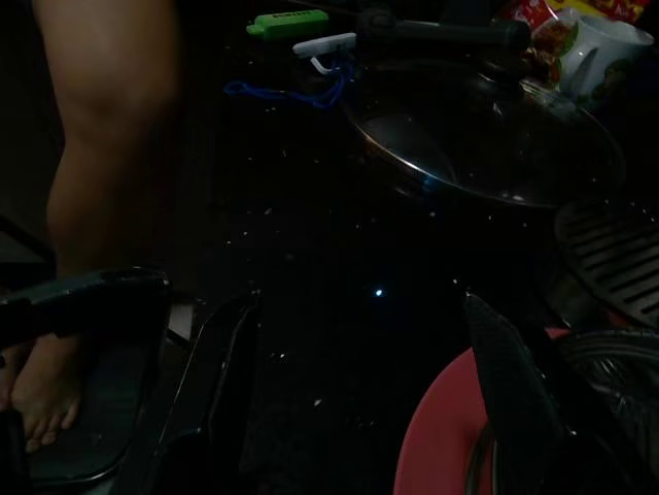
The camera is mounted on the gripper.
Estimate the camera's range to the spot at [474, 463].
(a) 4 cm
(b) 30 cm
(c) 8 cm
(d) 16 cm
(d) 16 cm
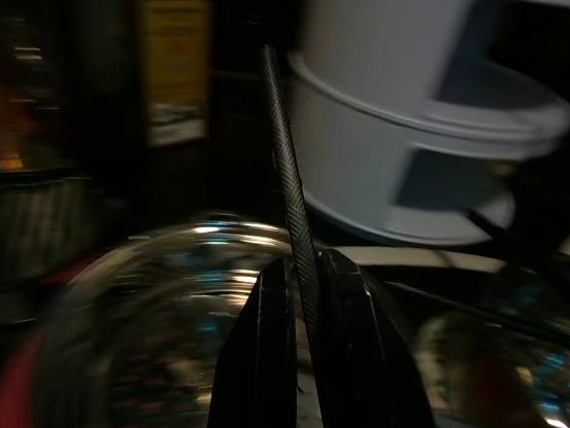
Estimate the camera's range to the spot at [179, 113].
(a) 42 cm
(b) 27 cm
(a) 42 cm
